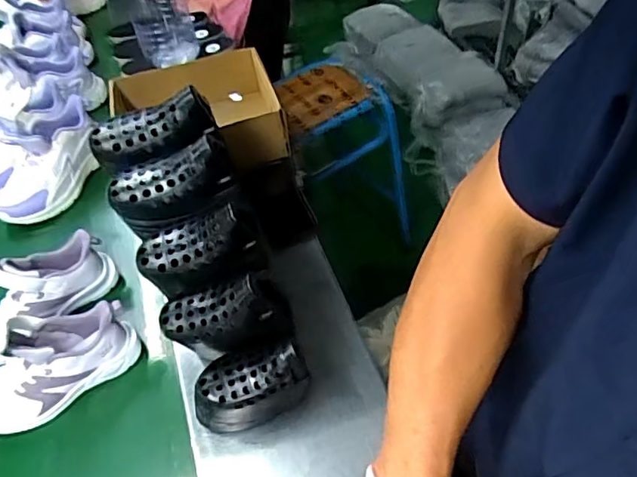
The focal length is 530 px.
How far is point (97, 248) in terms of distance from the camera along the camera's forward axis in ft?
2.638

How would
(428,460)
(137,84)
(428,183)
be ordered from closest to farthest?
(428,460), (137,84), (428,183)

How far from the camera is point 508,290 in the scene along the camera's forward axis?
1.155 feet

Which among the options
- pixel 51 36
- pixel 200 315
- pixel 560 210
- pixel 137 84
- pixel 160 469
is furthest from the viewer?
pixel 51 36

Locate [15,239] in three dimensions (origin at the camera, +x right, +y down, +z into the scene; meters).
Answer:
(-0.499, 0.002, 0.904)

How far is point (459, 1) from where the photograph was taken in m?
2.084

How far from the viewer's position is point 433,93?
1851 millimetres

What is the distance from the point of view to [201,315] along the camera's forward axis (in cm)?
58.1

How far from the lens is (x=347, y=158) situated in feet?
4.348

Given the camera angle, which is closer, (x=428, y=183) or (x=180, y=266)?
(x=180, y=266)

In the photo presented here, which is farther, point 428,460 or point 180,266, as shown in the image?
point 180,266

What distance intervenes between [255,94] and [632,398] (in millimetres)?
925

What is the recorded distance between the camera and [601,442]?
278mm

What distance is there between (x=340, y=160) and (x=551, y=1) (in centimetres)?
75.6

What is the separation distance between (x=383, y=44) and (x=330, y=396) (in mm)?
1698

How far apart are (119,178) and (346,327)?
33.7cm

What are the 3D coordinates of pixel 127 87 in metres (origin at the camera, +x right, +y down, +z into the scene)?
(-0.345, -0.273, 0.979)

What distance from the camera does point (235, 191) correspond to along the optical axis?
0.660 metres

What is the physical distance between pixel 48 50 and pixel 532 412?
3.853 feet

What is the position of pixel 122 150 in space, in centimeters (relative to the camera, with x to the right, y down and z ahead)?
(-24.3, -11.0, 67.4)

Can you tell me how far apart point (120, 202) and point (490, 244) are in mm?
459

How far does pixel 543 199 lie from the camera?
314mm

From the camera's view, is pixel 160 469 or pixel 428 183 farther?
pixel 428 183
